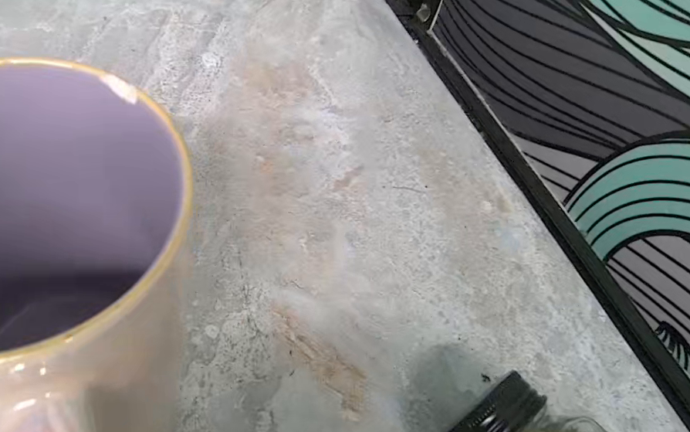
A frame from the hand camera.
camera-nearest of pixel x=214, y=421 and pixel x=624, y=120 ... pixel x=214, y=421
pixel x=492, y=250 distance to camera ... 29.9 centimetres
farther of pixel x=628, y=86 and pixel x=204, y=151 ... pixel x=628, y=86
